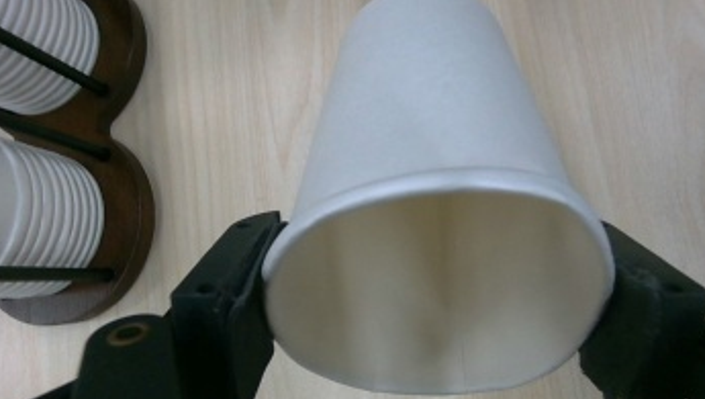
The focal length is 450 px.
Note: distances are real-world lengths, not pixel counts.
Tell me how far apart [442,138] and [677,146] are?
17.5 centimetres

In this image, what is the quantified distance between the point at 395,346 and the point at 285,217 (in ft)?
0.475

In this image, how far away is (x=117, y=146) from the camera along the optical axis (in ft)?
0.793

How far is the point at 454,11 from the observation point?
9.6 cm

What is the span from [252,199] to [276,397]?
96 mm

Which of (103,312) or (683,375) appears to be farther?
(103,312)

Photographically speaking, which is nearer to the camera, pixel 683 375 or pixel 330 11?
pixel 683 375

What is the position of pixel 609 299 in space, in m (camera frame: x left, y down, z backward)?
(-0.043, 0.017, -0.072)

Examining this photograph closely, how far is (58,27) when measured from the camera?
23.2 centimetres

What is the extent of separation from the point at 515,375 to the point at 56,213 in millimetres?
210

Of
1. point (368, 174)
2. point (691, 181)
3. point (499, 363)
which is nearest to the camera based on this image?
point (368, 174)

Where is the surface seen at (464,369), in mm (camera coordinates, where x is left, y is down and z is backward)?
(-22, 33, -84)

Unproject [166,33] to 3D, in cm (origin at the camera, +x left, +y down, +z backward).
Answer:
(10.5, -9.4, -26.0)

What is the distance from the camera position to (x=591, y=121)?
0.634 feet

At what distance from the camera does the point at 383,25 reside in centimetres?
9.6

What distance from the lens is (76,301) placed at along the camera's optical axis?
23.0 centimetres

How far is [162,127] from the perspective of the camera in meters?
0.250

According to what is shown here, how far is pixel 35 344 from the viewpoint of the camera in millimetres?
246

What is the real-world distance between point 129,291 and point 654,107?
26.9 cm

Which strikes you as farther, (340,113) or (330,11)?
(330,11)

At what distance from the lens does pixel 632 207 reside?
0.183m

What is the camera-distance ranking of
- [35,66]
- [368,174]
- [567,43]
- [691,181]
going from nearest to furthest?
[368,174]
[691,181]
[567,43]
[35,66]
